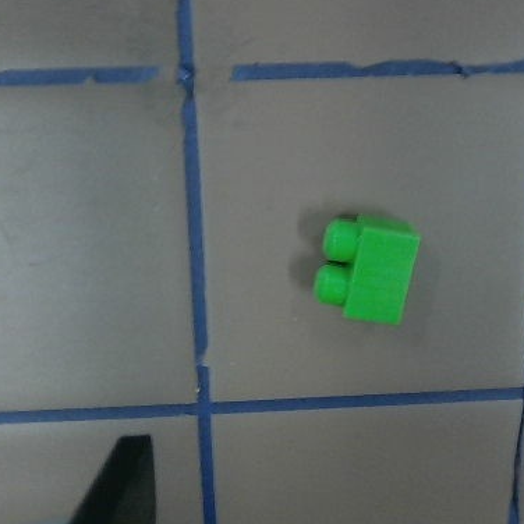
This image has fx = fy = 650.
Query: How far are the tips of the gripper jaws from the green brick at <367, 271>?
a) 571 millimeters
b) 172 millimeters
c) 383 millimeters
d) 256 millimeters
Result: d) 256 millimeters
